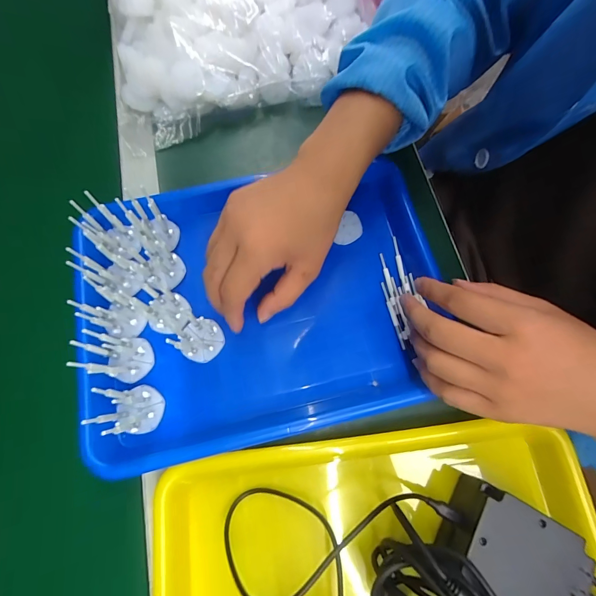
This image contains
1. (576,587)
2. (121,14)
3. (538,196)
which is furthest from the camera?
(121,14)

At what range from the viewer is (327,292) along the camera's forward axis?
13.32 inches

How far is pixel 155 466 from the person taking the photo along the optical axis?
0.876ft

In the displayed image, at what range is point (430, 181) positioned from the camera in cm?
48.7

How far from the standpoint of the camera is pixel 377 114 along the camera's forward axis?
267 millimetres

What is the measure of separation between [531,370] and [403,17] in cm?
28.2

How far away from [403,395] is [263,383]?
0.124 metres

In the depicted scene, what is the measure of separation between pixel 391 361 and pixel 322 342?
2.59 inches

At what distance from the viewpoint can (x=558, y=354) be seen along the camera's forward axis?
224mm

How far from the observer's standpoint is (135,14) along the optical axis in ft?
1.188

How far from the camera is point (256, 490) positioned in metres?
0.286

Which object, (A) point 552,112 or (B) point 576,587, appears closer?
(B) point 576,587

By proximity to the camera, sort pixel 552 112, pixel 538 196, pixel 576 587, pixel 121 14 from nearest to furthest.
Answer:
pixel 576 587, pixel 552 112, pixel 538 196, pixel 121 14

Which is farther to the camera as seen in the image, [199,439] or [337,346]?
[337,346]

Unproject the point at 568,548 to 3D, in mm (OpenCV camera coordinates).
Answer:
(188, 174, 244)

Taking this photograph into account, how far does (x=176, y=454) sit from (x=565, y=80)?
1.354ft

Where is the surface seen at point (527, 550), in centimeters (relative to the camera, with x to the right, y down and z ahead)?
(16.2, 17.9, 24.8)

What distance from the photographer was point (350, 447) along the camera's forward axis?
0.277 meters

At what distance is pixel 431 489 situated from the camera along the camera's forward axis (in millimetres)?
314

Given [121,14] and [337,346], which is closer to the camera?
[337,346]

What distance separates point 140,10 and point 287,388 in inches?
17.33

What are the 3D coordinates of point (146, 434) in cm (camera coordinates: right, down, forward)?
(-12.9, 11.6, 28.6)
